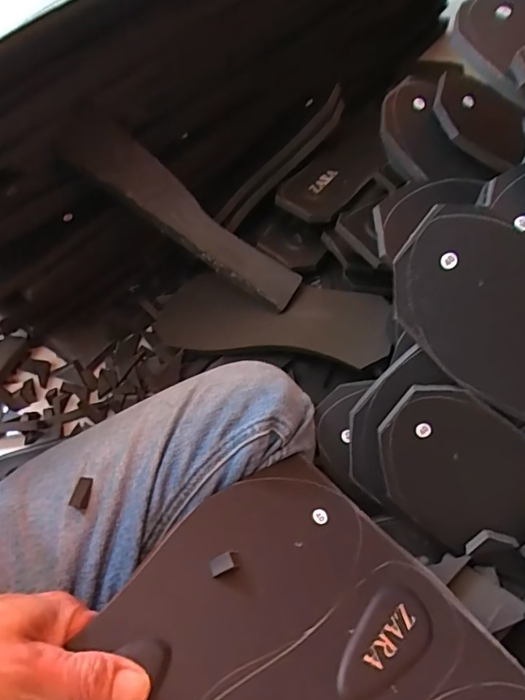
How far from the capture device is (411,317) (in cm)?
34.1

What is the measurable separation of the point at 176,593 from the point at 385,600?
0.442 feet

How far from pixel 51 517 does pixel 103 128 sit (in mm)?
355

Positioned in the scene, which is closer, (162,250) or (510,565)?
(510,565)

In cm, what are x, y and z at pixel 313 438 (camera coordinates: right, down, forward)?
(4.1, 7.1, 38.3)

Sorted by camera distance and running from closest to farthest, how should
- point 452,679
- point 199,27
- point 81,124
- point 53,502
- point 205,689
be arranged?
point 205,689
point 452,679
point 53,502
point 81,124
point 199,27

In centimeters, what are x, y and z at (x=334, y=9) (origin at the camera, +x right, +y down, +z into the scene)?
(9.0, -42.7, 60.0)

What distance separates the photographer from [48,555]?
0.316 meters

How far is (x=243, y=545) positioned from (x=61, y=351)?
0.355m

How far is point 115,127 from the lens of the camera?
1.510 ft

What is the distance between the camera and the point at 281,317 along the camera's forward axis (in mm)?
473

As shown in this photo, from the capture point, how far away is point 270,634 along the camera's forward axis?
276 mm

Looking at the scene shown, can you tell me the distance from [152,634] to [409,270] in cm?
27.3

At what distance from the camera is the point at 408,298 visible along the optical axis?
339 mm

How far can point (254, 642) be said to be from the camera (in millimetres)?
270

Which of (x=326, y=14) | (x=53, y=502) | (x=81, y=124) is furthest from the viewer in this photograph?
(x=326, y=14)

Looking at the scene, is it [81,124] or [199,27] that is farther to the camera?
[199,27]

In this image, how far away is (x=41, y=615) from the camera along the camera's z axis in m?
0.228

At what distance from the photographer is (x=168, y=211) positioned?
48.3cm

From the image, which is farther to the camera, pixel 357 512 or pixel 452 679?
pixel 357 512

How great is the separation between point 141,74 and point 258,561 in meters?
0.471

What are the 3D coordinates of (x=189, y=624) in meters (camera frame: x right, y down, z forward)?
(-0.040, 0.152, 0.265)

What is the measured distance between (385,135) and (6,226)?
374 millimetres
